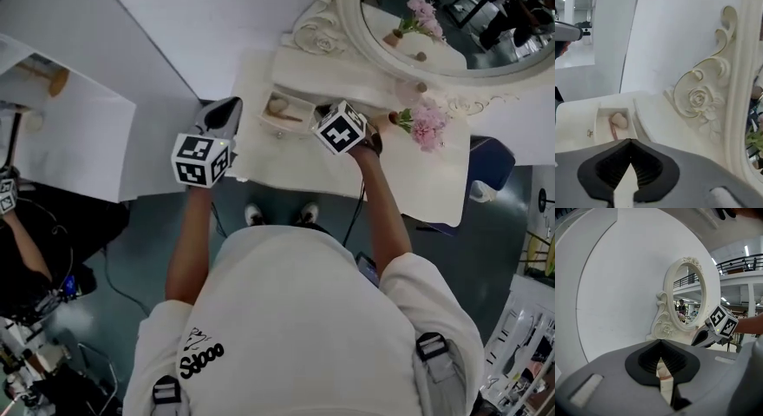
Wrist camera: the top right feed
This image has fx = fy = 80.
Question: Of the pink puff located at [618, 121] and point [637, 24], which is a longer way from the camera? Answer in a sentence.
Answer: I'd go with point [637, 24].

Question: Quick check: how far is the pink puff located at [618, 121] from the slim stick located at [612, 131]? Answer in a sentence.
Answer: The distance is about 42 mm.

Question: closer one? point [567, 100] / the drawer located at [600, 125]
Tell me briefly.
Answer: The drawer located at [600, 125].

Question: I wonder if the slim stick located at [612, 131] is further away from the camera than point [579, 35]. Yes or no?
Answer: Yes.

Question: Kindly provide the distance between point [680, 148] and the drawer located at [600, 125]. Tell me briefly.
Answer: roughly 254 mm

Question: How far does the camera sit from point [623, 116]? Tell me briefly.
Answer: Roughly 266 mm.

